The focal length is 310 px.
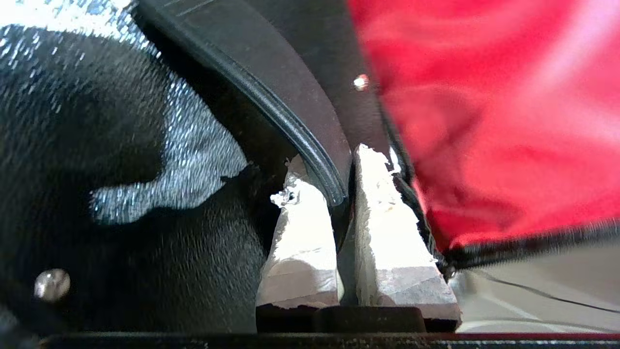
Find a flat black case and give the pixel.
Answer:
(300,87)

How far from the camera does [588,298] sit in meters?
0.375

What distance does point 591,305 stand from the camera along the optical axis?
0.380m
